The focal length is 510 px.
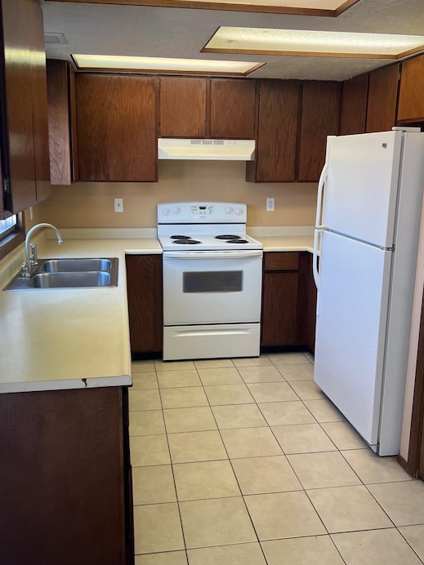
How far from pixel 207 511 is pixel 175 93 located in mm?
2877

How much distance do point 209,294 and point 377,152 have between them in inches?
67.8

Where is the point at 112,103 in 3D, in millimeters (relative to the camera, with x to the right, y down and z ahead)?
(-737, -1326, 3711)

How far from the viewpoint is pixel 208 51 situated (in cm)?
297

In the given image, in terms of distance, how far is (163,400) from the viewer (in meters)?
3.28

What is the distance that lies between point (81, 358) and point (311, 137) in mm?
3033

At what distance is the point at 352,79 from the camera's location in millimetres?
3817

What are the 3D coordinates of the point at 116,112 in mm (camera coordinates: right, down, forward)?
(-710, -1264, 3729)

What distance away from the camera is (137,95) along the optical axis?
3.74 m

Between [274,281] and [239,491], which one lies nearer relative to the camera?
[239,491]

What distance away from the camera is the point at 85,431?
5.09 feet

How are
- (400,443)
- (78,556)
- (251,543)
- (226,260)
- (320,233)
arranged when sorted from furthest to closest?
(226,260), (320,233), (400,443), (251,543), (78,556)

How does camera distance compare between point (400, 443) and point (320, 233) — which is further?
point (320, 233)

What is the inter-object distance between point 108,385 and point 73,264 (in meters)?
1.86

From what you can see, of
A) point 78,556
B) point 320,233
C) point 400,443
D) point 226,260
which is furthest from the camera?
point 226,260

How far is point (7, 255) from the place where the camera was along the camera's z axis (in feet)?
9.46

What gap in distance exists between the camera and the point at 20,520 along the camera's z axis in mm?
1555

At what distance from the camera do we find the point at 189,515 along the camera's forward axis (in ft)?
7.34

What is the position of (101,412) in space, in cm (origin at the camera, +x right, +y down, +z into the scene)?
(-34, 40, 155)

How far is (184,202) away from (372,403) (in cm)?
231

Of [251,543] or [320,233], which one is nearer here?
[251,543]

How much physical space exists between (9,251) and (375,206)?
6.69 feet

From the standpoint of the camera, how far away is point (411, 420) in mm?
2564
